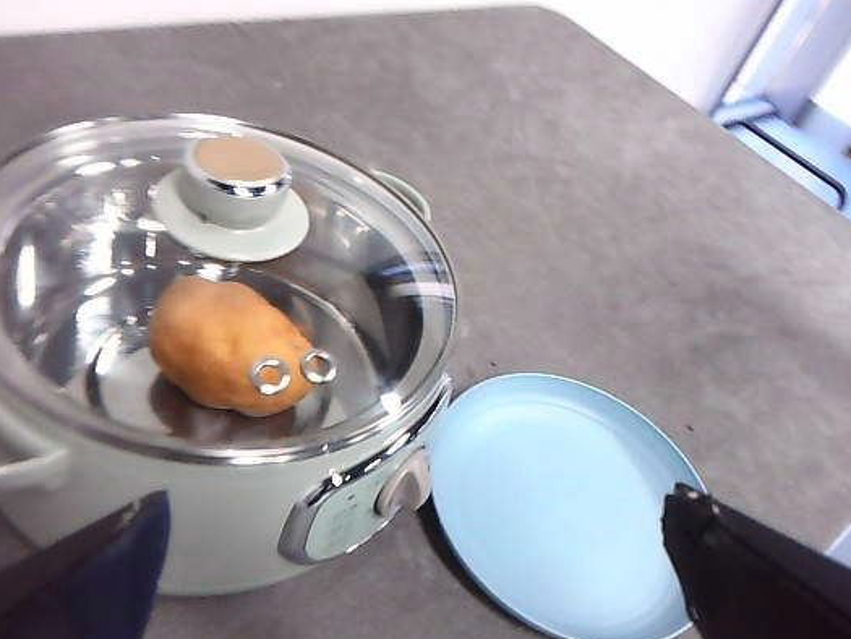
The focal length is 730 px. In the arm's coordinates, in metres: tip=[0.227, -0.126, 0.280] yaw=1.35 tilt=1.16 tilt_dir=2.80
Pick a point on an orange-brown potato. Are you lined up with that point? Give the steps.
Orange-brown potato: pixel (222, 346)
Spot straight below the gripper: below the image
Error right in the image ≈ -0.061 m
Error up in the image ≈ 0.197 m
Image right, in the arm's axes = (cos(yaw), sin(yaw)) = (cos(1.35), sin(1.35)) = (0.219, 0.976)
Image up, in the arm's axes = (-sin(yaw), cos(yaw)) = (-0.976, 0.219)
Move = error right × image right + error up × image up = -0.061 × (0.219, 0.976) + 0.197 × (-0.976, 0.219) = (-0.206, -0.016) m
Goal = tip + move = (0.227, -0.126) + (-0.206, -0.016) = (0.021, -0.142) m
Distance to move = √((-0.206)² + (-0.016)²) = 0.207 m
Lined up (within 0.02 m)? 0.207 ≥ 0.02, so no
